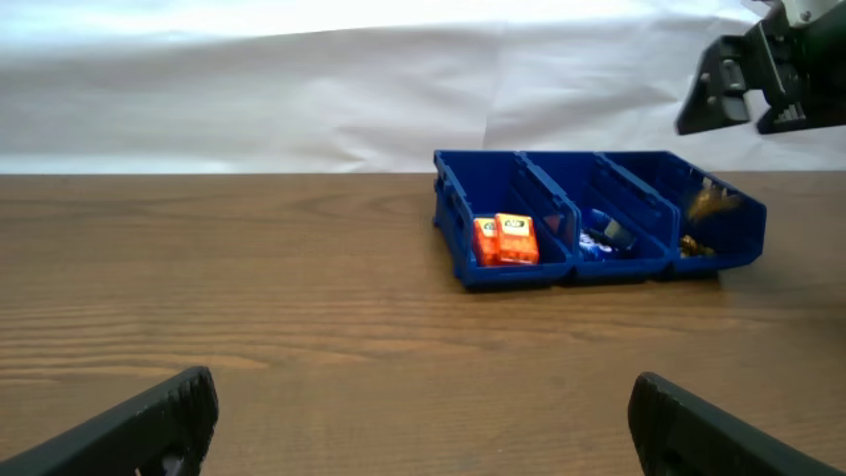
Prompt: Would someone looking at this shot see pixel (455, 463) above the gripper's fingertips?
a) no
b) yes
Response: a

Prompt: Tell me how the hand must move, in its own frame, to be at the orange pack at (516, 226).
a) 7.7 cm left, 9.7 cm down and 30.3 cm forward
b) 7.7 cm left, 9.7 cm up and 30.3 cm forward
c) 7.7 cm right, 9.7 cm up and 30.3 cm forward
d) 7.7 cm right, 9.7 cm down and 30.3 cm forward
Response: d

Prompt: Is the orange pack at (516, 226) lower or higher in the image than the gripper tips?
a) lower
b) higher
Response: b

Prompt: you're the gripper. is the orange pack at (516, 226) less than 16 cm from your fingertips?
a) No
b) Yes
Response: a

